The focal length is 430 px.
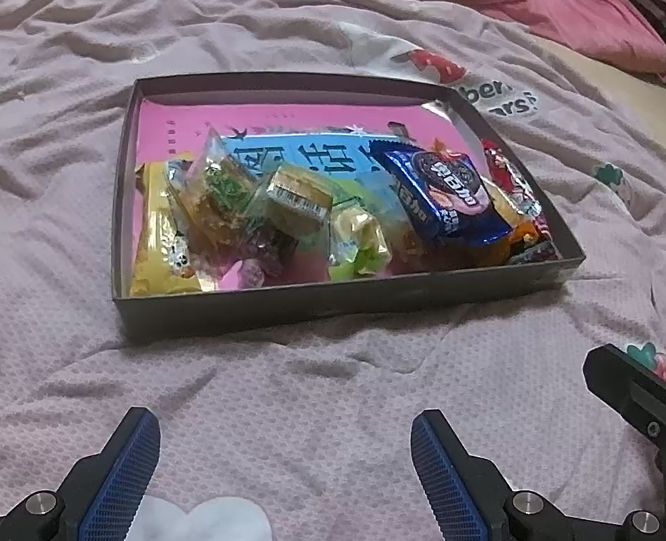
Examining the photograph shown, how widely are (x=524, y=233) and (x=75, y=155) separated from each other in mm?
315

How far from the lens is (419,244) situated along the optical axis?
0.842ft

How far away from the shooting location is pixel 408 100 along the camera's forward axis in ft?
1.307

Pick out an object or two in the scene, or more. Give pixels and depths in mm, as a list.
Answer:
- blue cookie packet (445,195): 230 mm
- dark shallow box (333,304): 225 mm
- yellow packet (158,255): 216 mm

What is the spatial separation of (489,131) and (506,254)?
16.1cm

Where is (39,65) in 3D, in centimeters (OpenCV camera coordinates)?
(-28.6, -21.5, 32.8)

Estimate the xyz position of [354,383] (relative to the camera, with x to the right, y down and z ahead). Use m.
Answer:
(0.011, 0.057, 0.213)

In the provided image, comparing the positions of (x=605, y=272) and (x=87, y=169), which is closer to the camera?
(x=87, y=169)

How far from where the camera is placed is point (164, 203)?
0.760 feet

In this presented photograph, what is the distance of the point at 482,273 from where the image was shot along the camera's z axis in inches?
9.51

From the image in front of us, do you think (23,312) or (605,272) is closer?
(23,312)

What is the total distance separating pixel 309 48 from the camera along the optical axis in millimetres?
441

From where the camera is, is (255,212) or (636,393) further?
(255,212)

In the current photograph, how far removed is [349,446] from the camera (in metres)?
0.193

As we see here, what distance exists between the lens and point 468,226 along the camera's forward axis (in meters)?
0.228

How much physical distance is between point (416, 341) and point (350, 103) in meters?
0.245

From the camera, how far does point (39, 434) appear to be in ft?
0.500

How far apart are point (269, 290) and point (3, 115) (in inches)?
11.69
